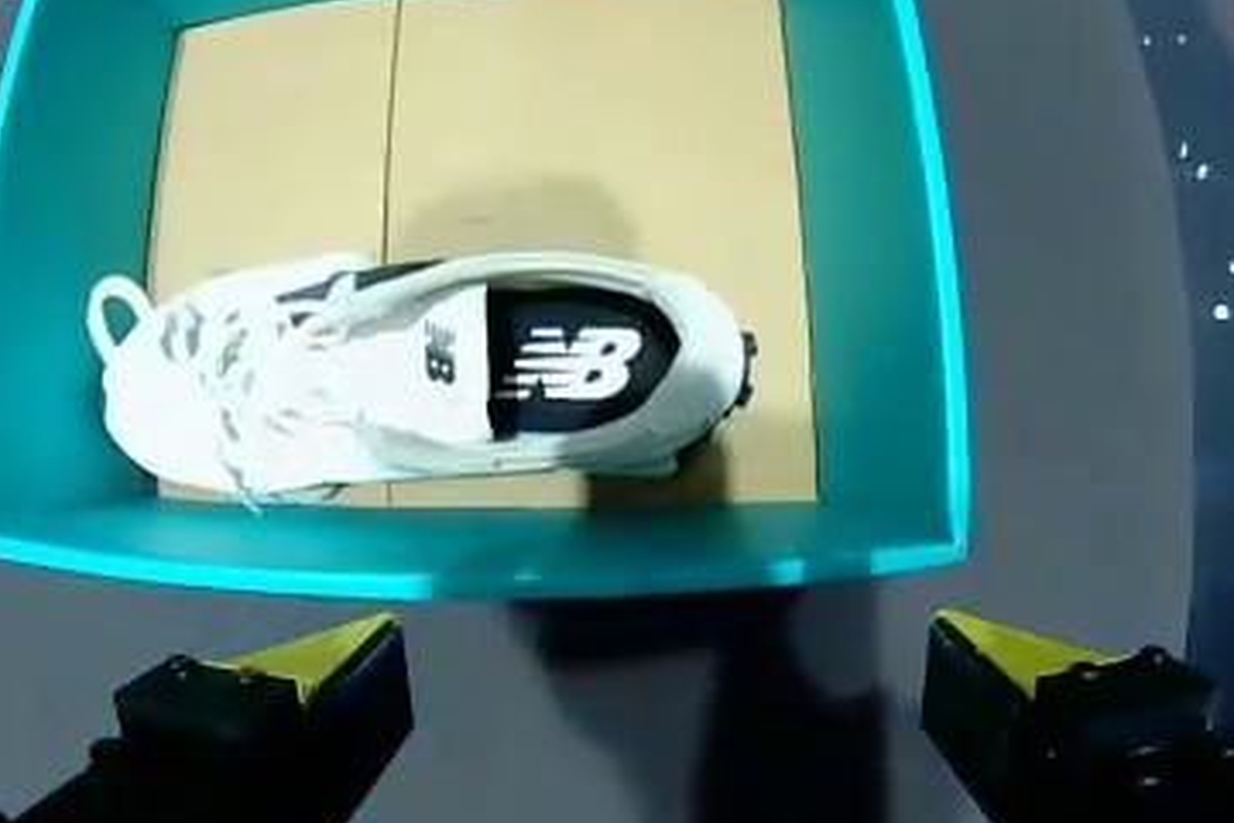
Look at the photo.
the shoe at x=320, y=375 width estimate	2.8 inches
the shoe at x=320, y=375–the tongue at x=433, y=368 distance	1.8 inches
